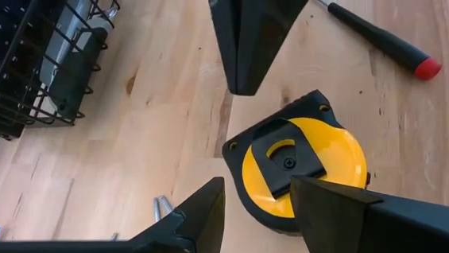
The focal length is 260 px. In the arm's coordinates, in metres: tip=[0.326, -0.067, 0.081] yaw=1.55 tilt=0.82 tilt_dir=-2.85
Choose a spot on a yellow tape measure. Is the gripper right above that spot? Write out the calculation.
Yellow tape measure: pixel (297, 163)
Going straight down, the gripper lands at: (276, 207)
Offset right in the picture ≈ 0.014 m
Offset up in the picture ≈ 0.021 m
Picture right, in the arm's axes = (cos(yaw), sin(yaw)) = (cos(1.55), sin(1.55)) = (0.021, 1.000)
Picture up, in the arm's axes = (-sin(yaw), cos(yaw)) = (-1.000, 0.021)
Move = offset right × picture right + offset up × picture up = 0.014 × (0.021, 1.000) + 0.021 × (-1.000, 0.021) = (-0.021, 0.014) m
New position = tip + move = (0.326, -0.067) + (-0.021, 0.014) = (0.305, -0.053) m
Distance to move = √((-0.021)² + 0.014²) = 0.025 m
Lined up (within 0.02 m)? 0.025 ≥ 0.02, so no
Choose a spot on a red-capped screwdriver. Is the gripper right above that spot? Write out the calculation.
Red-capped screwdriver: pixel (381, 40)
Going straight down, the gripper lands at: (276, 207)
Offset right in the picture ≈ 0.085 m
Offset up in the picture ≈ 0.132 m
Picture right, in the arm's axes = (cos(yaw), sin(yaw)) = (cos(1.55), sin(1.55)) = (0.021, 1.000)
Picture up, in the arm's axes = (-sin(yaw), cos(yaw)) = (-1.000, 0.021)
Move = offset right × picture right + offset up × picture up = 0.085 × (0.021, 1.000) + 0.132 × (-1.000, 0.021) = (-0.130, 0.088) m
New position = tip + move = (0.326, -0.067) + (-0.130, 0.088) = (0.196, 0.021) m
Distance to move = √((-0.130)² + 0.088²) = 0.157 m
Lined up (within 0.02 m)? 0.157 ≥ 0.02, so no
